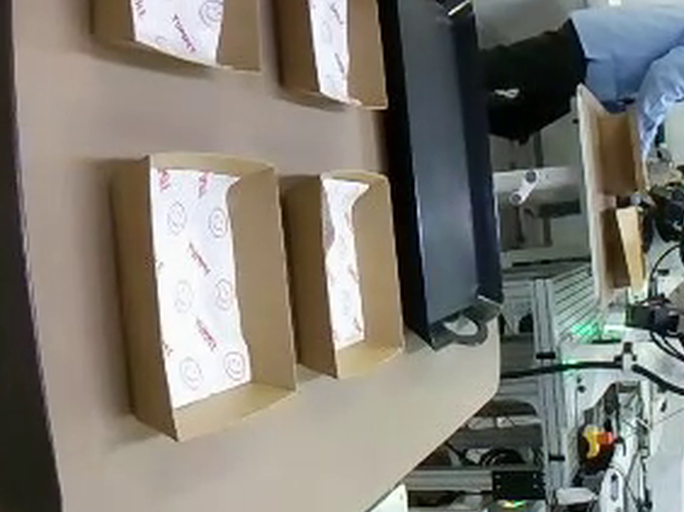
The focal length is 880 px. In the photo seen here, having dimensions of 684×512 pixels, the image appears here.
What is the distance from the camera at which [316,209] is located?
0.607m

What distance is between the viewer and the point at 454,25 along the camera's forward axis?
1023mm

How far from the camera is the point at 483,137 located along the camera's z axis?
3.470 feet

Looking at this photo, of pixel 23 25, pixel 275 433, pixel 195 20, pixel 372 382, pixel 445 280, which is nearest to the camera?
pixel 23 25

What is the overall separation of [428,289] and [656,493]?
2226mm

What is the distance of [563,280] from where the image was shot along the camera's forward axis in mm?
2648

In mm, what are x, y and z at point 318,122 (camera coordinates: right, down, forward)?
(-19, -107, 700)

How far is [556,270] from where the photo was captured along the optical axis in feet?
8.821

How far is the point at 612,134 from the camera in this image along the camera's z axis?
8.723 feet

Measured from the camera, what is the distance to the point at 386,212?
0.754m

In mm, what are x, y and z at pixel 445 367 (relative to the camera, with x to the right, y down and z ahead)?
(112, 121, 949)

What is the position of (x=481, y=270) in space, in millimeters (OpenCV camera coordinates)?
(165, 17, 1035)

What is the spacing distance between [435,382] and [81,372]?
1.836 ft

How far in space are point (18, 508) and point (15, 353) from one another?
0.217 feet

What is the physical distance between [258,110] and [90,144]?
19.3 centimetres

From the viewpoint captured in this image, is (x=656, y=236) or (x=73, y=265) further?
(x=656, y=236)

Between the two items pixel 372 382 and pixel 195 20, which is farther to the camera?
pixel 372 382

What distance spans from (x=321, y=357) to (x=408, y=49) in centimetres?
37.3

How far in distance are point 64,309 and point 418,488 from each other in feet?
7.996

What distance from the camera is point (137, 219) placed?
440mm

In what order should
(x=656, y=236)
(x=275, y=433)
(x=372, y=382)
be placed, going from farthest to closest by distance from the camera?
1. (x=656, y=236)
2. (x=372, y=382)
3. (x=275, y=433)

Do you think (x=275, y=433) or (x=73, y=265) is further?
(x=275, y=433)

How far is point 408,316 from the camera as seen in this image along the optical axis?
2.680ft
